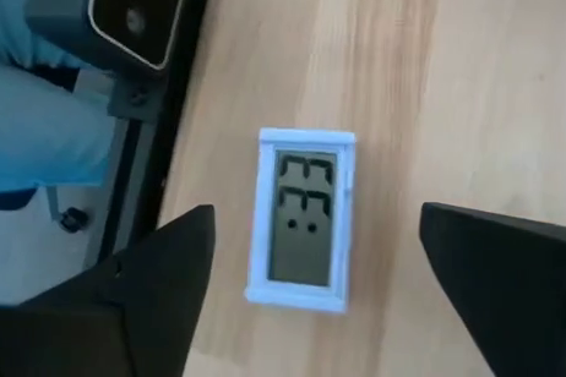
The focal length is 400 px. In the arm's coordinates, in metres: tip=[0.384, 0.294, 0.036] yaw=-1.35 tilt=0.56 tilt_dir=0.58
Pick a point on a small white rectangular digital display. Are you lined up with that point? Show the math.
Small white rectangular digital display: at (304, 217)
Spot straight below the gripper: (335, 221)
Gap right in the image ≈ -0.011 m
Gap up in the image ≈ 0.001 m
Image right, in the arm's axes = (cos(yaw), sin(yaw)) = (cos(-1.35), sin(-1.35)) = (0.219, -0.976)
Image up, in the arm's axes = (-sin(yaw), cos(yaw)) = (0.976, 0.219)
Move = gap right · image right + gap up · image up = -0.011 · (0.219, -0.976) + 0.001 · (0.976, 0.219) = (-0.001, 0.011) m
Goal = tip + move = (0.384, 0.294) + (-0.001, 0.011) = (0.383, 0.305) m
Distance to move = √((-0.001)² + 0.011²) = 0.011 m
Lined up (within 0.02 m)? 0.011 < 0.02, so yes
